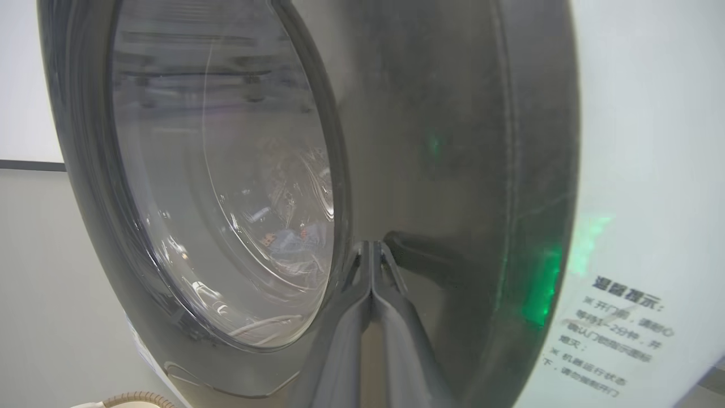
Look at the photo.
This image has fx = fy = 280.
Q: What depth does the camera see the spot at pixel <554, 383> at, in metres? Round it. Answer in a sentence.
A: From where the picture was taken, the spot at pixel <554, 383> is about 0.09 m away.
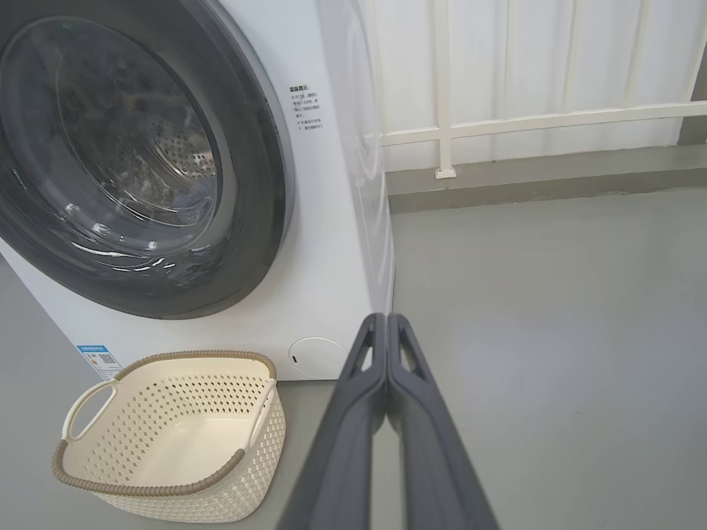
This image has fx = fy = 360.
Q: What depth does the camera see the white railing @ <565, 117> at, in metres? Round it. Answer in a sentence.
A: From where the picture was taken, the white railing @ <565, 117> is about 1.13 m away.
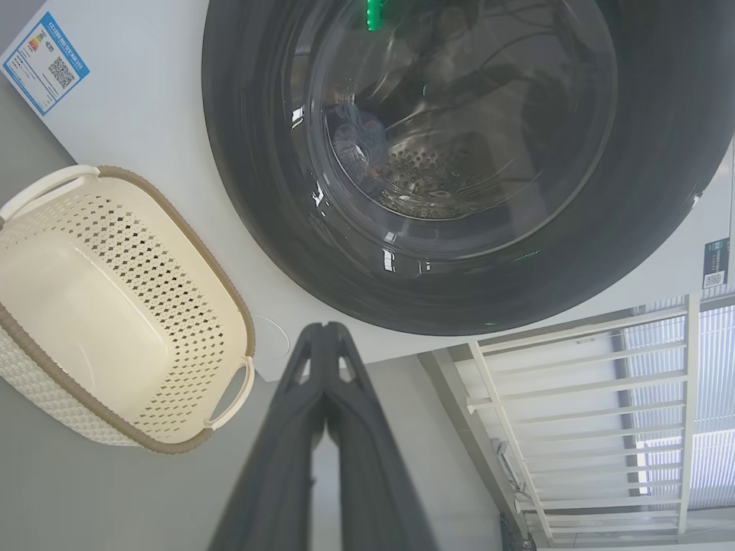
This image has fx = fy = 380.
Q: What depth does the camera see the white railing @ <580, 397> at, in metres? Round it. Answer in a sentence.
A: From where the picture was taken, the white railing @ <580, 397> is about 1.79 m away.
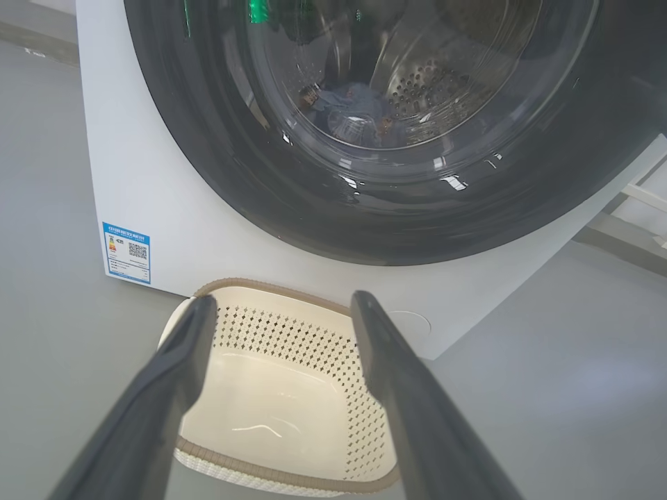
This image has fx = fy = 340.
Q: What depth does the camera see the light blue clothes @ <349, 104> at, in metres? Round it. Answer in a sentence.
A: From where the picture was taken, the light blue clothes @ <349, 104> is about 0.35 m away.
